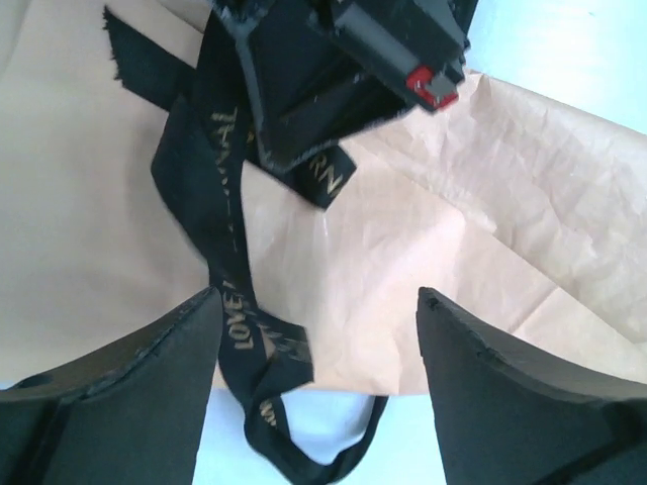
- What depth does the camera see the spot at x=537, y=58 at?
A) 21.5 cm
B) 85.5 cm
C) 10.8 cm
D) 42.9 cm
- A
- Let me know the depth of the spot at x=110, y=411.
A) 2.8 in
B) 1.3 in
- A
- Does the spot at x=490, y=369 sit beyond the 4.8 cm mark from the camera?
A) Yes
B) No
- A
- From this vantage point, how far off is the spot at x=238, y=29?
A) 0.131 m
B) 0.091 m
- A
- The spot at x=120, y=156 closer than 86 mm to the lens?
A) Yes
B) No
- B
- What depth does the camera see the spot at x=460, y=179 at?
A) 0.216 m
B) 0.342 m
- A
